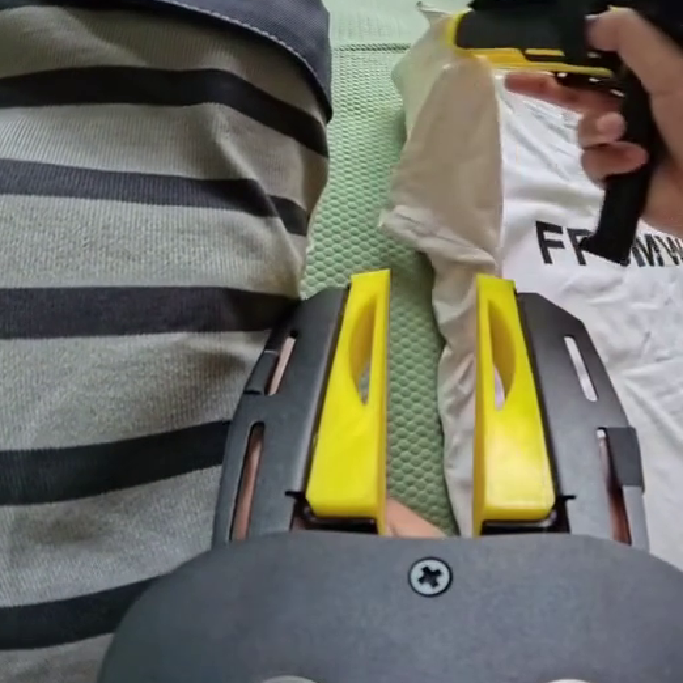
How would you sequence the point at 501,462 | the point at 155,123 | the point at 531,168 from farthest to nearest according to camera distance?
the point at 531,168
the point at 155,123
the point at 501,462

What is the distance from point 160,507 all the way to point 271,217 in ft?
0.267

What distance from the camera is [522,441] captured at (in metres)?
0.068

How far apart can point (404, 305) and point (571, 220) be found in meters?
0.206

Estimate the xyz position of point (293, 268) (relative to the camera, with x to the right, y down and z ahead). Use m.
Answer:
(-0.014, -0.021, 0.108)

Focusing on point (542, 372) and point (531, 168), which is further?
point (531, 168)

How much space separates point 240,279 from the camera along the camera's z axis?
0.097 meters

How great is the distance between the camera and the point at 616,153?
118mm

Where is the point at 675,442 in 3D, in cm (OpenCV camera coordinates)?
(29.2, 10.5, 23.4)

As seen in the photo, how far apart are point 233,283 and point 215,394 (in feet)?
0.094

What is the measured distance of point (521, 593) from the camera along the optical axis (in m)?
0.044

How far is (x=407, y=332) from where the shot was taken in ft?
0.762

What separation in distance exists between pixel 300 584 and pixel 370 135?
1.010 ft

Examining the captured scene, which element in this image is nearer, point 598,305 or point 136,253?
point 136,253

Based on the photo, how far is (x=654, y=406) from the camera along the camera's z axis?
243 mm

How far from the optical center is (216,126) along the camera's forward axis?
0.312 ft

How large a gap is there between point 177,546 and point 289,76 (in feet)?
0.462

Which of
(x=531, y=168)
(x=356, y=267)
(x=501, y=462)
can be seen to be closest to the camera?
(x=501, y=462)

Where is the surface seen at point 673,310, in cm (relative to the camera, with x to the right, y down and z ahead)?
(33.8, -2.3, 27.3)

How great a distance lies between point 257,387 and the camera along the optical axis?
90mm

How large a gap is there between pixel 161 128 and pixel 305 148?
0.049 m

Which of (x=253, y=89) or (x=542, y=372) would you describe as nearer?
(x=542, y=372)

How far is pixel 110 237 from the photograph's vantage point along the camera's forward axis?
0.084 metres
